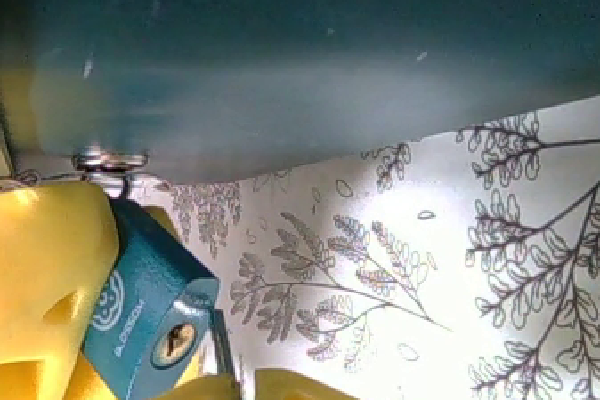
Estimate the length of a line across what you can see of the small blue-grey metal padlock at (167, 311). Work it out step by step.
Physical size ≈ 1.8 cm
Edge pixels: (100, 297), (209, 320)
Size in pixels = sqrt((209 - 100)^2 + (320 - 297)^2) = 111 px
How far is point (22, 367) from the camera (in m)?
0.109
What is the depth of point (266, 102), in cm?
7.5
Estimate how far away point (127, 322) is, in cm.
10.5
